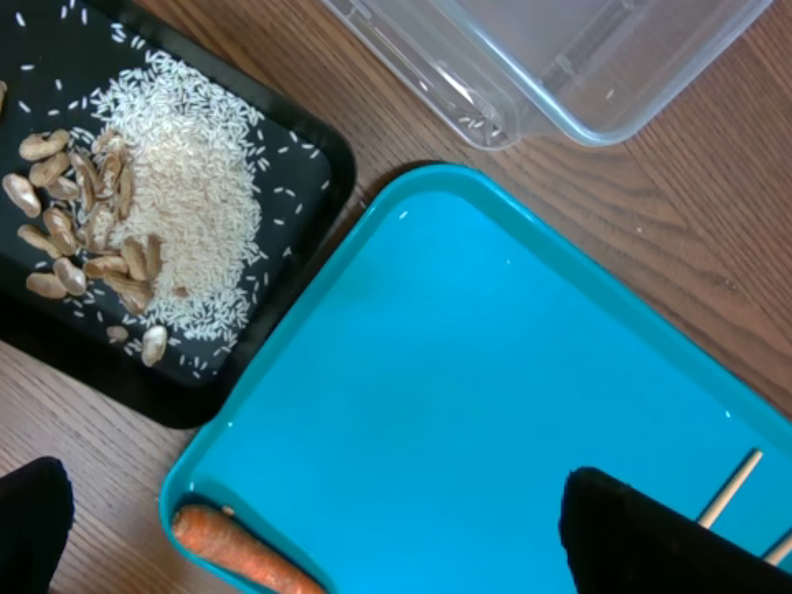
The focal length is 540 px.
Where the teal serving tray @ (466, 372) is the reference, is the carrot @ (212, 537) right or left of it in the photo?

left

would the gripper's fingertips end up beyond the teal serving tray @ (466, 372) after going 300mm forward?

yes

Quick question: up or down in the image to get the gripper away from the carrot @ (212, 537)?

up

